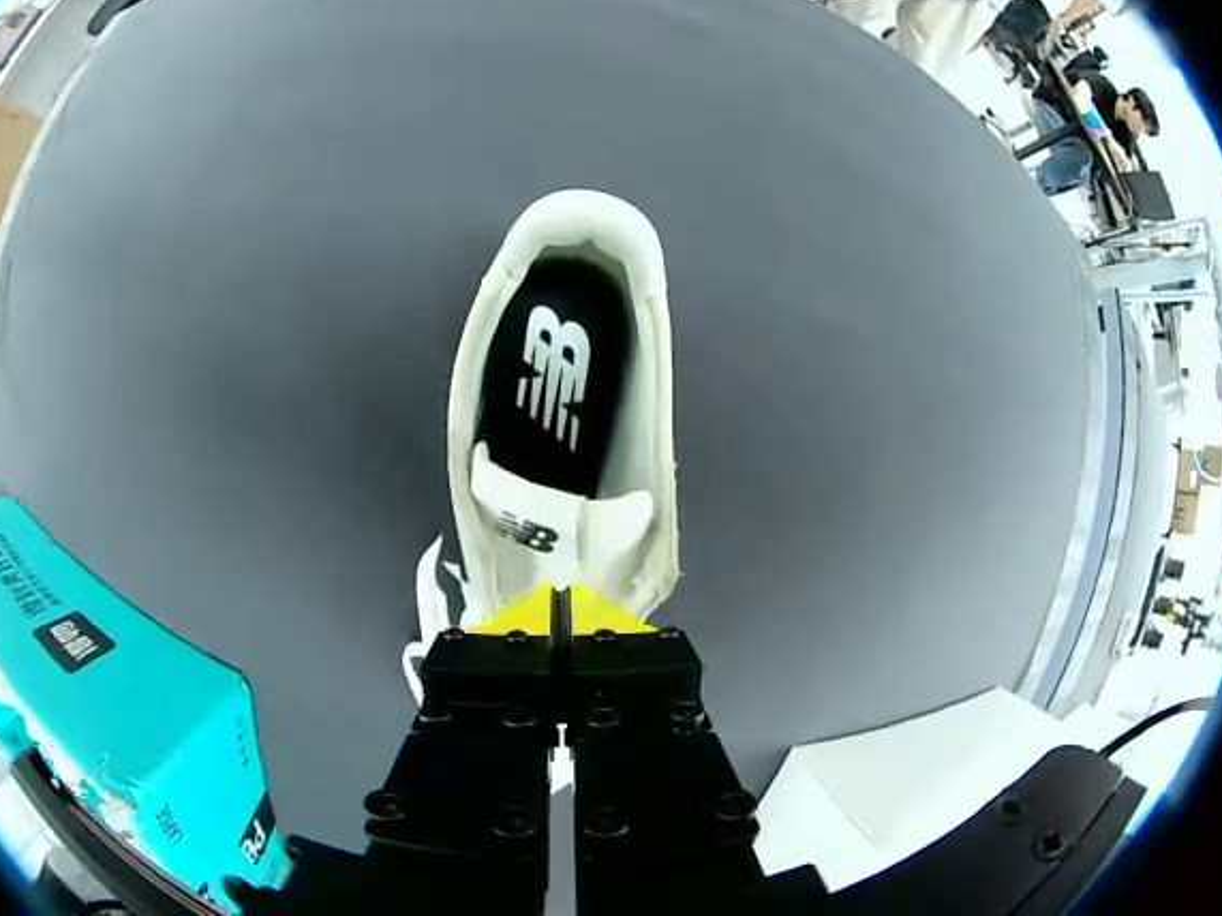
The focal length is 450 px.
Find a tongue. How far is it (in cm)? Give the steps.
Location: (570, 540)
Edges: (478, 504), (634, 550)
Size in the image = sqrt((634 - 478)^2 + (550 - 504)^2) = 163 px
True size ≈ 4.8 cm
Distance from the camera = focal length * true size / size in the image = 450 * 4.8 / 163 = 13.3 cm
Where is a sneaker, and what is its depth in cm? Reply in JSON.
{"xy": [559, 401], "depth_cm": 19.5}
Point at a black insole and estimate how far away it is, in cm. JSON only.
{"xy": [563, 332], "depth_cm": 19.4}
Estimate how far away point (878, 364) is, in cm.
25.1
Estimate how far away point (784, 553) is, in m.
0.244
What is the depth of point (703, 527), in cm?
24.0
